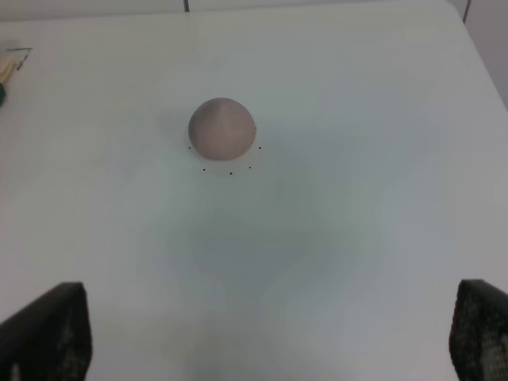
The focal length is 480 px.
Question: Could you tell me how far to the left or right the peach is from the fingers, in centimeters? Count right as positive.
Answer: -3.2

